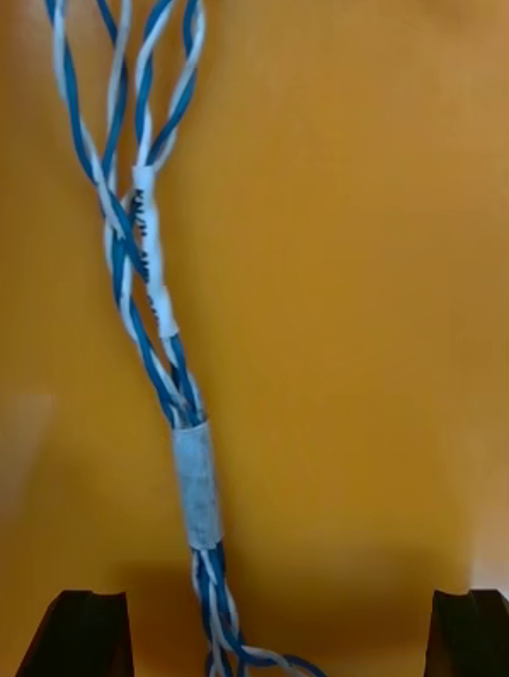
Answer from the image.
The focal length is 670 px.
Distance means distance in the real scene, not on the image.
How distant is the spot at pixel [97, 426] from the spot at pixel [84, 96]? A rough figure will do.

5 cm

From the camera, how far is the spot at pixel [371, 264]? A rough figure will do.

9 cm

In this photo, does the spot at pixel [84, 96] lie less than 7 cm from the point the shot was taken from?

no

